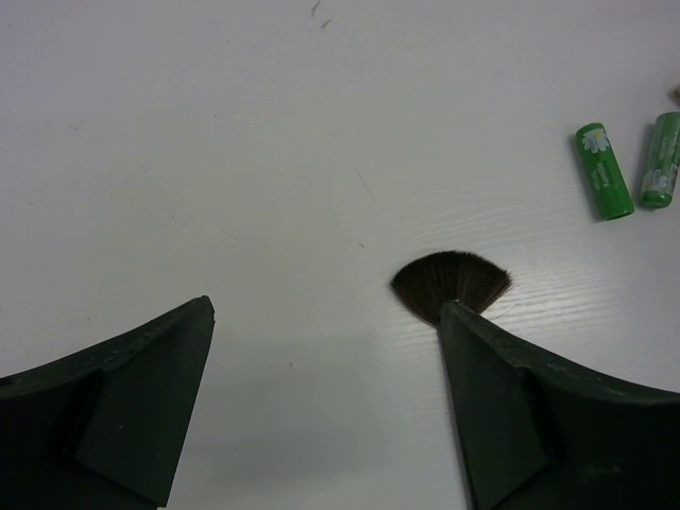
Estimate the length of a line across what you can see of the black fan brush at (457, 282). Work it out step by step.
Physical size ~ 7.3 cm
Edge pixels: (399, 300), (502, 269)
Size in pixels = sqrt((502 - 399)**2 + (300 - 269)**2) = 108 px
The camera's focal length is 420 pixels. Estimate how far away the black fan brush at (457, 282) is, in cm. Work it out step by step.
Depth = focal length * physical size / size in pixels = 420 * 7.3 / 108 = 28.4 cm
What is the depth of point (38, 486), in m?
0.07
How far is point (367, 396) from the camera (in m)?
0.27
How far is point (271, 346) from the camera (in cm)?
27.7
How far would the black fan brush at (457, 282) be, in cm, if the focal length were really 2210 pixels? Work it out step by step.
Depth = focal length * physical size / size in pixels = 2210 * 7.3 / 108 = 149.4 cm
